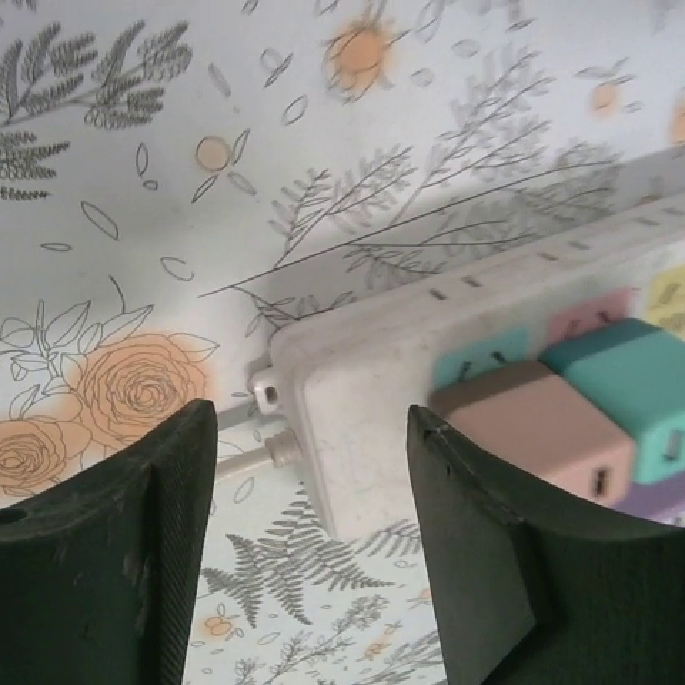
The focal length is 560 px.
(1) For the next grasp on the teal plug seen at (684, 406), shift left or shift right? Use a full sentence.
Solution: In the photo, the teal plug seen at (684, 406) is found to the right of the gripper.
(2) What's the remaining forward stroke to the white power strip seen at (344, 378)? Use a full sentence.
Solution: Along the gripper's pointing direction, the white power strip seen at (344, 378) lies ahead of the fingertips by 0.016 m.
